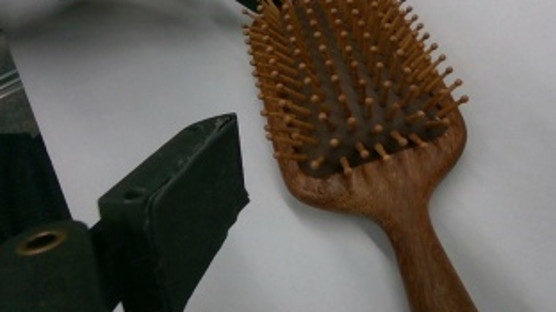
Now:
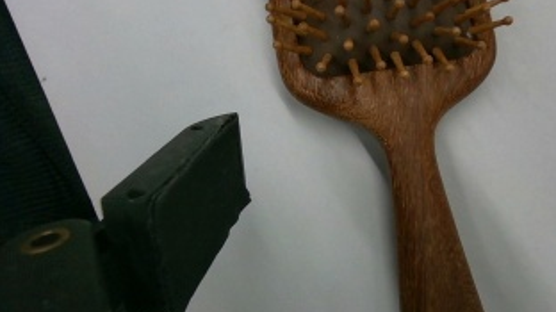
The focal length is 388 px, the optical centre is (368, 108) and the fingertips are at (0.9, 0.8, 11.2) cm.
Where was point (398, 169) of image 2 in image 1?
[400, 245]
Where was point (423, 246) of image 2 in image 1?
out of view
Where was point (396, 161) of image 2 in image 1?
[397, 238]
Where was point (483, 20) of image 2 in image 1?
[448, 104]
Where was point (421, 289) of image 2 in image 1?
out of view
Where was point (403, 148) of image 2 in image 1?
[401, 226]
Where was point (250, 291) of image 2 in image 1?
out of view
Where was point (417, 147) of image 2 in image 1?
[414, 221]
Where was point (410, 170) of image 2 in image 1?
[411, 243]
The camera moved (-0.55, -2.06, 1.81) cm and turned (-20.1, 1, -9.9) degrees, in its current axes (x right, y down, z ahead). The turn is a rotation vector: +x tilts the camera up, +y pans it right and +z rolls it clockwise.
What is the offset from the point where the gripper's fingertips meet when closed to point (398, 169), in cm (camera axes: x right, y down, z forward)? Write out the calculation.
Same point in image 1: (400, 245)
Lens distortion: small
Without the rotation = (400, 245) rotated by (20.1, -1, 9.9) degrees = (380, 107)
Shift in y = 107 - 169 = -62 px
Pixels from centre = 107 - 108 = -1 px
Depth = (focal length * move down - pixels from centre * move ahead) / shift = (388 * (-2.06) - (-1) * 1.81) / (-62) = (-799.28 - (-1.81)) / (-62) = -797.47 / (-62) = 12.9 cm
Right of the camera = (x - centre x) * depth / focal length = (398 - 368) * 12.9 / 388 = 1.0 cm
Down from the camera = (y - centre y) * depth / focal length = (169 - 108) * 12.9 / 388 = 2.0 cm
Offset = (right, down, depth) - fingertips = (1.0, 2.0, 12.9) - (0.9, 0.8, 11.2) = (0.1, 1.2, 1.7) cm
Between the fingers? maybe
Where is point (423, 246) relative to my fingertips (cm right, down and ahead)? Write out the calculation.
Same point in image 1: out of view, so can't triangulate
Depth by eye ≈ 12.3 cm
Right of the camera = (x - centre x) * depth / focal length = (423 - 368) * 12.3 / 388 = 1.7 cm
Down from the camera = (y - centre y) * depth / focal length = (246 - 108) * 12.3 / 388 = 4.4 cm
Offset = (right, down, depth) - fingertips = (1.7, 4.4, 12.3) - (0.9, 0.8, 11.2) = (0.8, 3.6, 1.1) cm
Between the fingers? no
